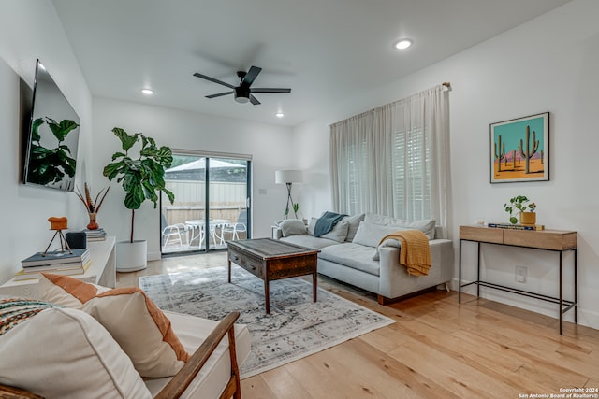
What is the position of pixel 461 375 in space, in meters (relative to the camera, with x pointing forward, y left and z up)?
(1.80, -1.02, -1.10)

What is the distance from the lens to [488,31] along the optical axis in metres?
2.95

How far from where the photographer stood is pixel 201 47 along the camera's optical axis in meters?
3.20

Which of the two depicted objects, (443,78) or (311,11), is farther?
(443,78)

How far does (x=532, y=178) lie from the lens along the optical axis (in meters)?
2.77

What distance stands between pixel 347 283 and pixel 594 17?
3.38 m

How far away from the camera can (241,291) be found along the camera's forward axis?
338 cm

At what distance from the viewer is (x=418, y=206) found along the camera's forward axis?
3752mm

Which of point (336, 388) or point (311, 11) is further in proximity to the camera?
point (311, 11)

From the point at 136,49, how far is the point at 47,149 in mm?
1815

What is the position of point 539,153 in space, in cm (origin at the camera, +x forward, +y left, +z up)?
(272, -227, 43)

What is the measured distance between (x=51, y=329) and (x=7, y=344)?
0.07 meters

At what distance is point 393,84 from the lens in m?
4.16

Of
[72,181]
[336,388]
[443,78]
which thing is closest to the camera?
[336,388]

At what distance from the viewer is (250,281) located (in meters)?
3.73

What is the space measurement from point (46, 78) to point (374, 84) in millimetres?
3802

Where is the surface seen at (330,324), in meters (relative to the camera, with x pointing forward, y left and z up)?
(2.49, -0.27, -1.09)

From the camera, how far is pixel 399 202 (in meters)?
4.02

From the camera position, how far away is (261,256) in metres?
2.81

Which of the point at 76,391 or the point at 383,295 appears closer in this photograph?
the point at 76,391

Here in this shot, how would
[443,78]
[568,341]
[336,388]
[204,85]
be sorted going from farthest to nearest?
[204,85] > [443,78] > [568,341] > [336,388]

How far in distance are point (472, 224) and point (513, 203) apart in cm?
48

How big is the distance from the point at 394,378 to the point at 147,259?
466 centimetres
